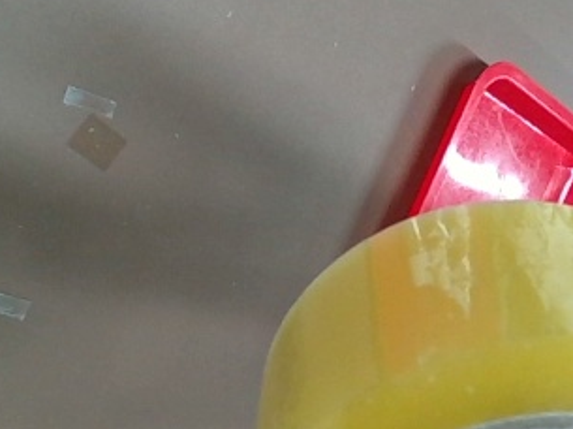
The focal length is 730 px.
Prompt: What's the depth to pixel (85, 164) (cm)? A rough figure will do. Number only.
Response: 46

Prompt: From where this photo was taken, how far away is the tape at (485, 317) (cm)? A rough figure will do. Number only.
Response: 11

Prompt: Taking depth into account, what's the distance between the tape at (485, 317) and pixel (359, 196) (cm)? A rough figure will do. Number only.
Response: 50

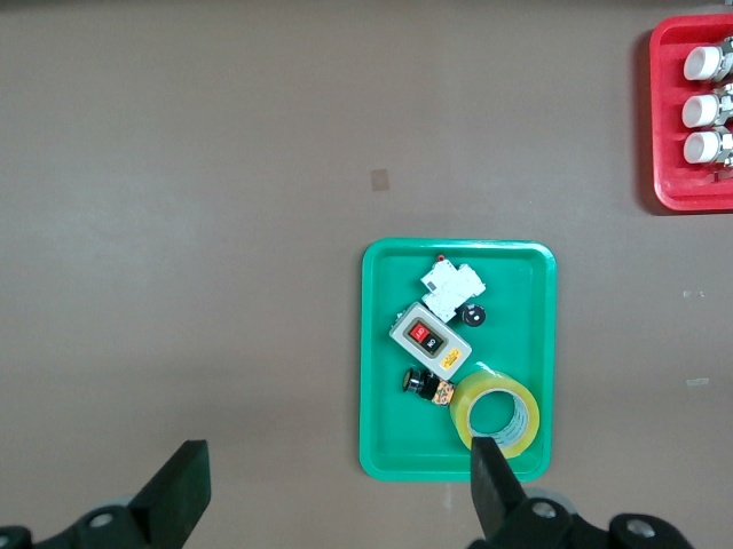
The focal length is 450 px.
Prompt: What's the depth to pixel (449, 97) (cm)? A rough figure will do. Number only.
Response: 62

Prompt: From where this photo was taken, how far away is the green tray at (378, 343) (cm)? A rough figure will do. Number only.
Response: 62

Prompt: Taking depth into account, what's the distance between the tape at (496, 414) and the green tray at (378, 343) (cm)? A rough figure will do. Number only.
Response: 20

